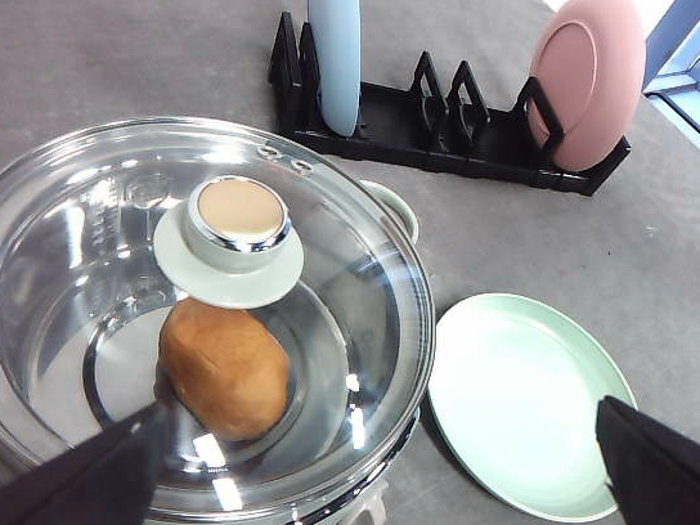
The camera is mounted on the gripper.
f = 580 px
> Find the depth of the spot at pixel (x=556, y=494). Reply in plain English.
Estimated at 17.9 in.
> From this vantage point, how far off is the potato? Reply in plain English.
Depth: 12.9 in.
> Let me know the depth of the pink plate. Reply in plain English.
Approximately 24.4 in.
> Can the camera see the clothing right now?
No
